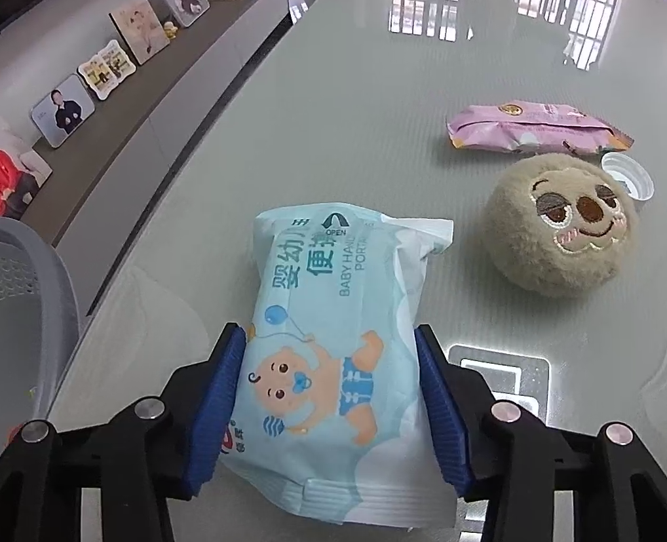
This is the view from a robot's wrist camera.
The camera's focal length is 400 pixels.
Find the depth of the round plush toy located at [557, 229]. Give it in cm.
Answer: 14
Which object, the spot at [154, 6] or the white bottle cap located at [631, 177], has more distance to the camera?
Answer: spot at [154, 6]
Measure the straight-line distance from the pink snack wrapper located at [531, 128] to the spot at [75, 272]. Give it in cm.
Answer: 84
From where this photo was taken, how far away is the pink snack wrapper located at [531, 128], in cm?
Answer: 20
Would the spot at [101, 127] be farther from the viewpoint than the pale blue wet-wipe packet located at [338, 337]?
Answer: Yes
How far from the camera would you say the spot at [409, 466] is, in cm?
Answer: 9
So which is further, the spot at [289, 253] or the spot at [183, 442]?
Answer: spot at [289, 253]
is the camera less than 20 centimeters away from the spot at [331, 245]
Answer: Yes
